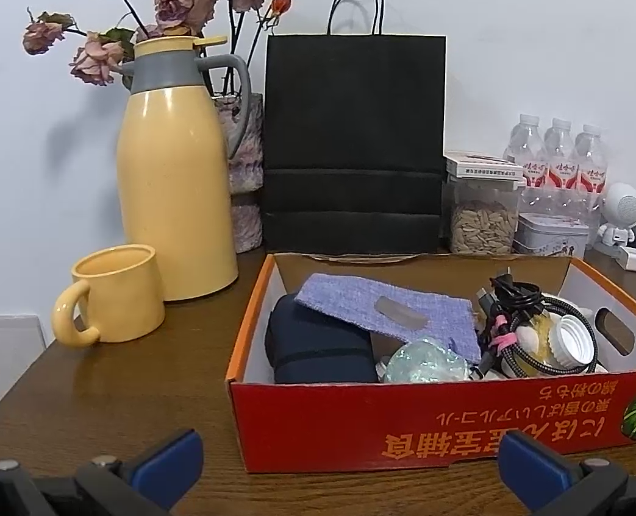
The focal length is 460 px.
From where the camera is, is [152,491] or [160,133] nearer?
[152,491]

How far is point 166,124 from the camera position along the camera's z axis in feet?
1.541

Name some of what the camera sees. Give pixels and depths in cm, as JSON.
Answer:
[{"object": "thermos", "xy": [175, 173], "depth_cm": 48.1}, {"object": "pouch", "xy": [388, 307], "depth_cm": 33.8}, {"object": "jar", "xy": [574, 338], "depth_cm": 29.5}, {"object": "mug", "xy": [117, 295], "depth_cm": 41.6}, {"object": "paper bag", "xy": [352, 143], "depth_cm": 62.2}, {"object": "cardboard box", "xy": [449, 423], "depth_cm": 23.9}]

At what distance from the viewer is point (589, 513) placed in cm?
6.1

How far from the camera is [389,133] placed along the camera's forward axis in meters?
0.612

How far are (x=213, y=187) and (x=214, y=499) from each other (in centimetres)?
36.1

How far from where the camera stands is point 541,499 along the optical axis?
94 millimetres

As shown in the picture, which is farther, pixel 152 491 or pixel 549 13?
pixel 549 13

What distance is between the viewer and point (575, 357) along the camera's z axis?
283mm

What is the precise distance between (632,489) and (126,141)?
1.728 feet

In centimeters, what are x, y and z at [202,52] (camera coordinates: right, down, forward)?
(-14.2, -25.5, 50.3)

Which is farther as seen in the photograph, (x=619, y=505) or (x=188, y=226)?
(x=188, y=226)

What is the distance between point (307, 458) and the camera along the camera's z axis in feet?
0.823

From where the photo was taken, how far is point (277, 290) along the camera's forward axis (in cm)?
41.2

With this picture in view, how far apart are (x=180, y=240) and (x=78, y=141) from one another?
426 mm

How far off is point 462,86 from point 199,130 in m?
0.437

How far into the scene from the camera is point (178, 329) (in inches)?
17.89

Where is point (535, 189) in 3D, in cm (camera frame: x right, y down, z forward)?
(35.1, -12.3, 67.7)
